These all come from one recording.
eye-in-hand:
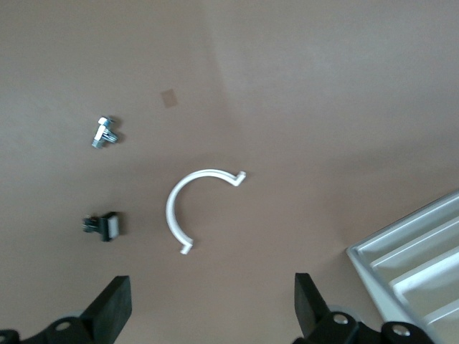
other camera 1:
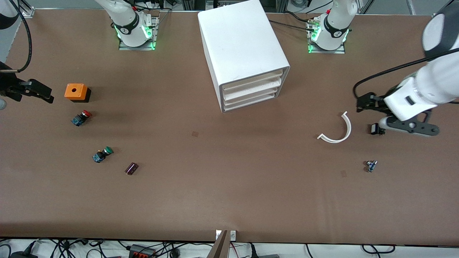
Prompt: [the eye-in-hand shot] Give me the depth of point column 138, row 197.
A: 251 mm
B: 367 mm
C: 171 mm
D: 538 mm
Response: D

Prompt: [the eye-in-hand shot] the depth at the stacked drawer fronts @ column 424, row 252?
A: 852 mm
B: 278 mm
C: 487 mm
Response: C

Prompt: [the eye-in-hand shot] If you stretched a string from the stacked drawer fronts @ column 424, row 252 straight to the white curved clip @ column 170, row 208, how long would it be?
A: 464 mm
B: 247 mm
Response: A

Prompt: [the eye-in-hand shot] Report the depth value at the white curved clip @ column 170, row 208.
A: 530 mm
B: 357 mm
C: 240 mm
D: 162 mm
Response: A

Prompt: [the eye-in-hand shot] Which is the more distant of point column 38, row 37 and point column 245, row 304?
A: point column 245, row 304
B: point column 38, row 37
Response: A

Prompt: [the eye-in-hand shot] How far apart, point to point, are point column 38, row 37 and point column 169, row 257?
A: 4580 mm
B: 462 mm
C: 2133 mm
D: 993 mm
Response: B

